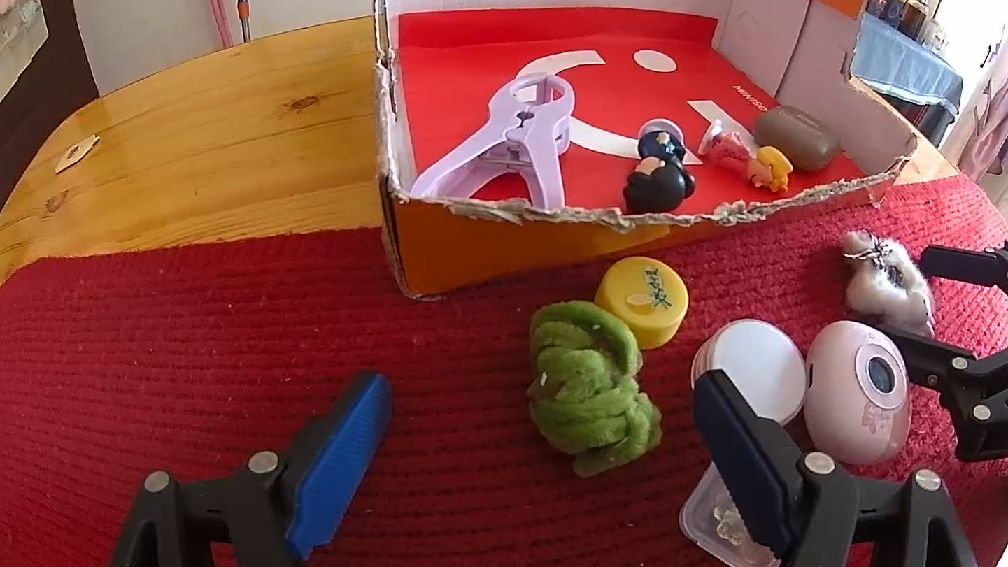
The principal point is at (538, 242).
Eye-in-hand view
Write the position of the green scrunchie relative to the camera as x, y, z, in millimetres, using the axes x right, y down, z forward. Answer: (11, 32, 96)
Camera-frame coordinates of the yellow lid (x right, y down, z forward), in millimetres? Answer: (31, 13, 130)
Estimate the offset from the camera to the white round jar in millimetres, expressed along x right, y down, z forward. Answer: (65, 34, 118)
Where in 3D space is the lilac clamp, relative to the camera? Use the camera axes x right, y down, z forward and give the answer in millimetres. Answer: (-8, -43, 159)
